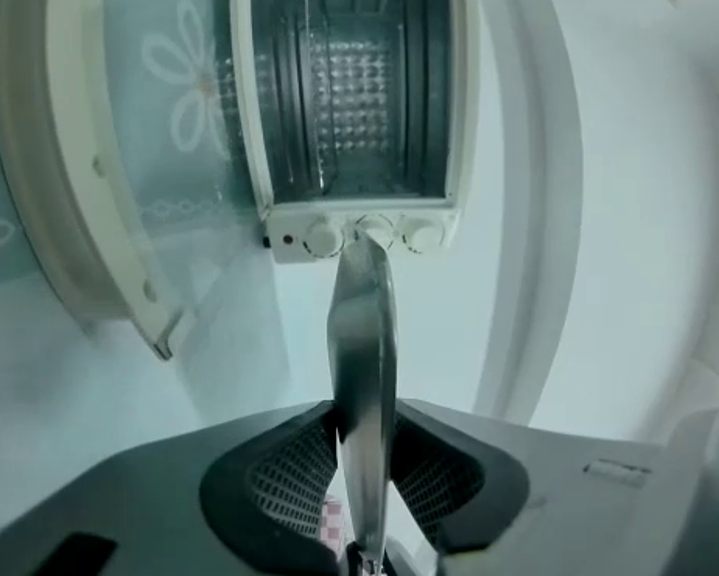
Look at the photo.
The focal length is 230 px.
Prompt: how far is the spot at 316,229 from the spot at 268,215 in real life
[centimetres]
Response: 6.0 cm

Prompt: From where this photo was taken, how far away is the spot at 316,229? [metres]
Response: 0.260 m

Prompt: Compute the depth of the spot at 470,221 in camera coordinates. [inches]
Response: 25.1 in

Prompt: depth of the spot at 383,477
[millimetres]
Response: 90 mm

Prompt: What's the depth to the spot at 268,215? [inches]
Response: 10.1 in

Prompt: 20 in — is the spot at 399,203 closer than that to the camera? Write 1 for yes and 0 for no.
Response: 1

